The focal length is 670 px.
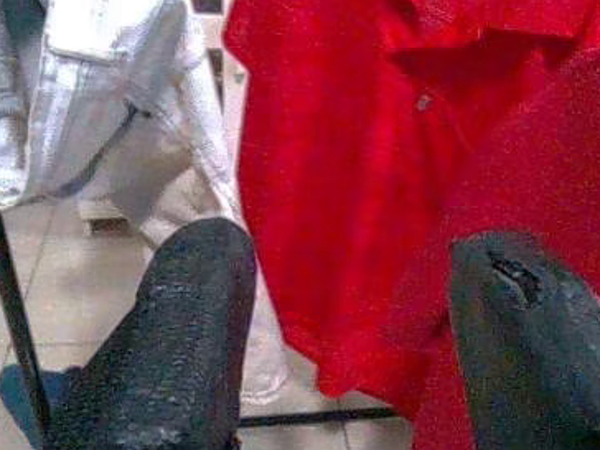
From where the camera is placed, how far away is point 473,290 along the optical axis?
0.088m

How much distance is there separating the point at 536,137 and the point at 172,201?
0.350 m

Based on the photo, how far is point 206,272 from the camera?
79mm

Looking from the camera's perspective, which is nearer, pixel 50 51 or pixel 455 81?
pixel 50 51

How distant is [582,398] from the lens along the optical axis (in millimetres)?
64

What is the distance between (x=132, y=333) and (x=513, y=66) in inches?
21.76

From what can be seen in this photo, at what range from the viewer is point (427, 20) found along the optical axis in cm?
58.9

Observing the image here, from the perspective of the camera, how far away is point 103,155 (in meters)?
0.575

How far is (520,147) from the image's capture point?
40.7 cm

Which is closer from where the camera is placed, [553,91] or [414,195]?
[553,91]

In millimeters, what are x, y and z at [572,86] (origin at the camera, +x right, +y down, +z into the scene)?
(154, -79, 375)

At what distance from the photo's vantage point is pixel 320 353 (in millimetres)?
856

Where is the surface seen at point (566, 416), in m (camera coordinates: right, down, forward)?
(0.025, 0.018, 0.064)

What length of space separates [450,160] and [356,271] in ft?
0.561

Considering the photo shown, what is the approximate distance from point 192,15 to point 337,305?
414 mm

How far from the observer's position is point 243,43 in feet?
2.393

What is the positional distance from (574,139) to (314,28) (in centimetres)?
34.2

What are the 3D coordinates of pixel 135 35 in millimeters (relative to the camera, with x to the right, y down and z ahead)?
(-114, -131, 457)

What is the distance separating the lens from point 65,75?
461mm

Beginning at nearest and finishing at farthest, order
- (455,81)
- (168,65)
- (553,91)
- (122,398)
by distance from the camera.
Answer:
(122,398)
(553,91)
(168,65)
(455,81)

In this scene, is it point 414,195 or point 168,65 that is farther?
point 414,195

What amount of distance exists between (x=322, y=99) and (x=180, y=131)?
0.203m

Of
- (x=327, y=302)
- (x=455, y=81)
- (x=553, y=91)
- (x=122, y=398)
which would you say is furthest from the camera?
(x=327, y=302)
